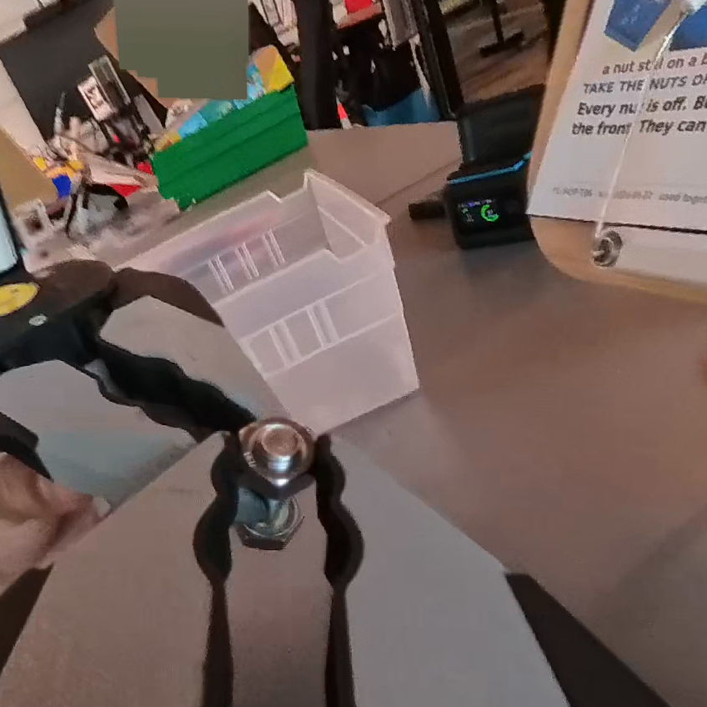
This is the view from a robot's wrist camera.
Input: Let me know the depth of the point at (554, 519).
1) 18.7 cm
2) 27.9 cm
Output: 2) 27.9 cm
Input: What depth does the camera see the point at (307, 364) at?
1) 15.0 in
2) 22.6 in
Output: 1) 15.0 in
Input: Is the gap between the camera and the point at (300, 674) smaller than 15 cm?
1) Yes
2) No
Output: 2) No
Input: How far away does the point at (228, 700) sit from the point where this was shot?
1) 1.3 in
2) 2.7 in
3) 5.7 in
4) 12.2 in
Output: 2) 2.7 in
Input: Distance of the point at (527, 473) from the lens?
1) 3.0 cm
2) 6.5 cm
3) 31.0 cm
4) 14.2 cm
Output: 3) 31.0 cm
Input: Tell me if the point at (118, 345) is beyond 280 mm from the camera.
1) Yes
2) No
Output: 2) No
